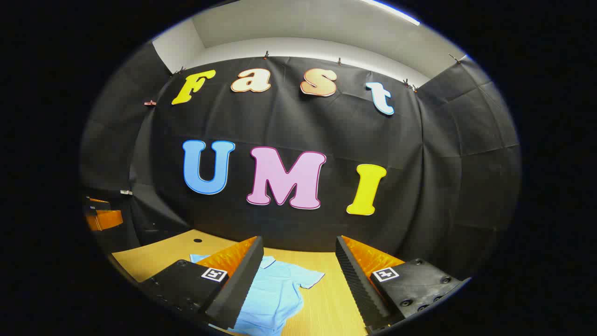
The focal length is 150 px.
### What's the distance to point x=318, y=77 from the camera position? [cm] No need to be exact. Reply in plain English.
Looking through the camera, point x=318, y=77 is about 77 cm away.

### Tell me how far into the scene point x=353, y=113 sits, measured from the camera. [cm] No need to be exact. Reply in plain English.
Measured from the camera, point x=353, y=113 is 75 cm away.

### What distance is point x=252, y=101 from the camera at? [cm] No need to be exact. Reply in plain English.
Judging by eye, point x=252, y=101 is 71 cm from the camera.

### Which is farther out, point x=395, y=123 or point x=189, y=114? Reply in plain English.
Of point x=395, y=123 and point x=189, y=114, the one with the larger depth is point x=395, y=123.

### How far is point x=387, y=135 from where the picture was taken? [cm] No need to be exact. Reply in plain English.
Point x=387, y=135 has a depth from the camera of 75 cm.

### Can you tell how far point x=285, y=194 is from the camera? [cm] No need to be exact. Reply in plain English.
In this image, the depth of point x=285, y=194 is roughly 70 cm.

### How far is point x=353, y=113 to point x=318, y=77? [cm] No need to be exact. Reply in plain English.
As the crow flies, point x=353, y=113 to point x=318, y=77 is 36 cm.

